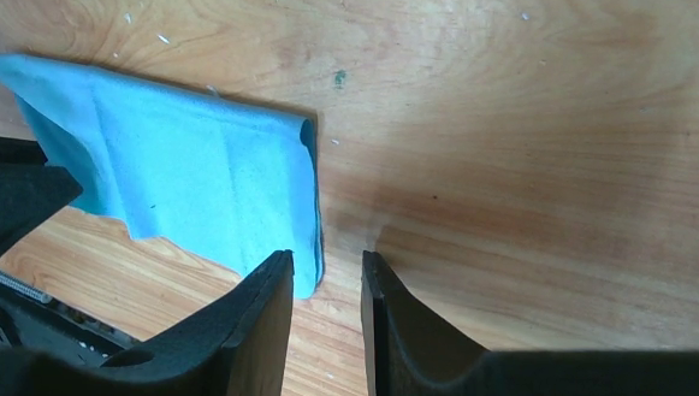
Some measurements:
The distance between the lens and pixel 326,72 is 5.0 in.
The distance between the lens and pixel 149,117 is 6.5 in.
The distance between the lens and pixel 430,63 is 4.4 in.
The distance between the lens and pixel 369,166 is 5.3 in.
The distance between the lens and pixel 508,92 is 4.2 in.
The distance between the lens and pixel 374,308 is 4.0 in.
